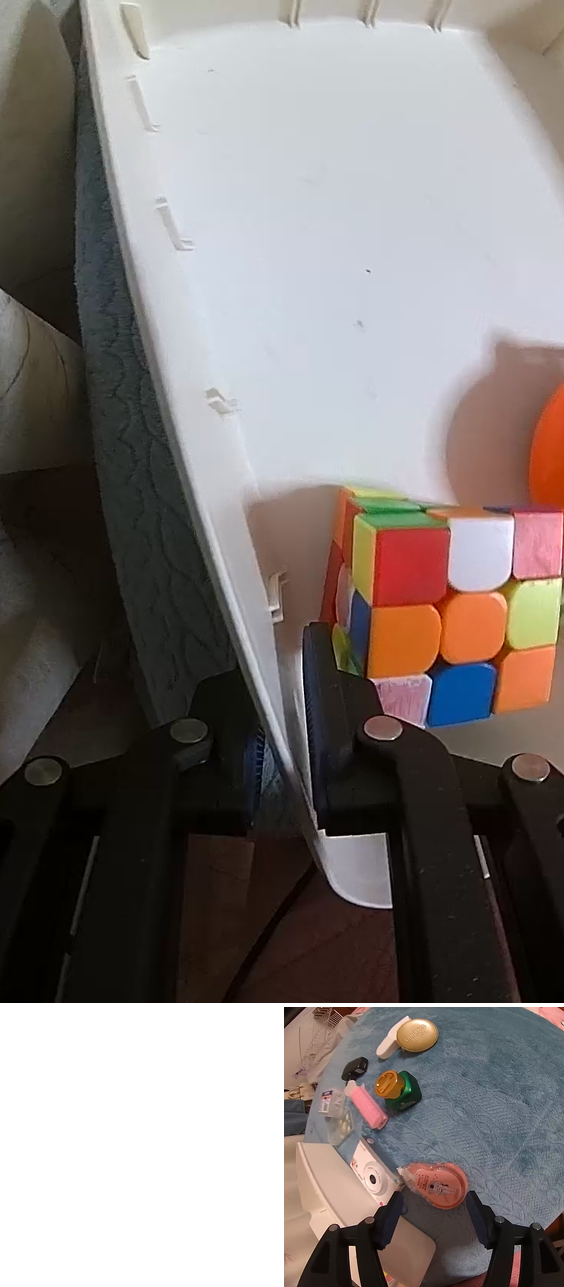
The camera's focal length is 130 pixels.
What's the camera depth reading for the pink roller at (367, 1107)? Measure in m. Just the number.
=> 0.170
How far off is the spot at (395, 1208) from the pink roller at (367, 1107)? Measure in m. Just the number.
=> 0.140
what's the real distance the spot at (346, 1242) to the spot at (440, 1102)
Measure in m. Just the number.
=> 0.149
